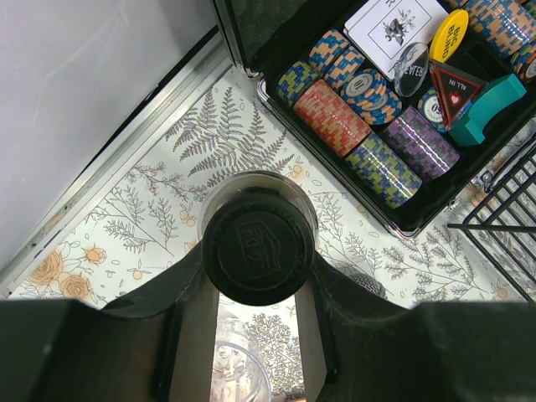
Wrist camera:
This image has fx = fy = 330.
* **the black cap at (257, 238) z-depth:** 4 in
